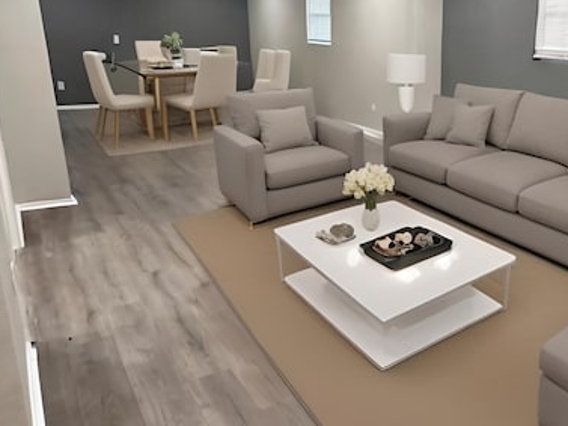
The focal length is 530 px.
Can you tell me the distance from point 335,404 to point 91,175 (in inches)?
160

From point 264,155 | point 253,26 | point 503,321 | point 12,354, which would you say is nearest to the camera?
point 12,354

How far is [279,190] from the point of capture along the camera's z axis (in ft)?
12.9

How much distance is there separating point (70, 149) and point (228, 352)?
467cm

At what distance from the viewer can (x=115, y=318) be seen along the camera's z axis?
2.96 m

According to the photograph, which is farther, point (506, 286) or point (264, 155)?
point (264, 155)

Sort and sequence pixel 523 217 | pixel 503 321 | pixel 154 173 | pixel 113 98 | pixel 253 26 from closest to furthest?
pixel 503 321
pixel 523 217
pixel 154 173
pixel 113 98
pixel 253 26

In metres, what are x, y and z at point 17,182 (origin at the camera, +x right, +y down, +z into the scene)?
(-2.08, -0.24, 4.51)

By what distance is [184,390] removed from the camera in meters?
2.36

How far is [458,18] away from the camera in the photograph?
18.0 feet

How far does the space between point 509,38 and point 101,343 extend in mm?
4444

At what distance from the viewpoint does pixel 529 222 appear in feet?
10.3

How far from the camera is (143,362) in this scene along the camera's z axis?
8.45ft

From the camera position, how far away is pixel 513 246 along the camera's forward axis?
133 inches

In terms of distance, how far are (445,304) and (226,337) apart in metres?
1.13

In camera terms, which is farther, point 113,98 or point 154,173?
point 113,98

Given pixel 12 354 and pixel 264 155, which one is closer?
pixel 12 354

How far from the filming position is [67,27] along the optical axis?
8.88 meters

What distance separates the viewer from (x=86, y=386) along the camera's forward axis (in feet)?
8.04

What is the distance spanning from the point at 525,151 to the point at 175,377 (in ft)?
9.36

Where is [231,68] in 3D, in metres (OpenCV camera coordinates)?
(-0.61, -1.75, 6.53)

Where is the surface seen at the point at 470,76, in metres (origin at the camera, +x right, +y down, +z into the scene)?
(2.01, -1.48, 5.48)

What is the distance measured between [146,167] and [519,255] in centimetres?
384
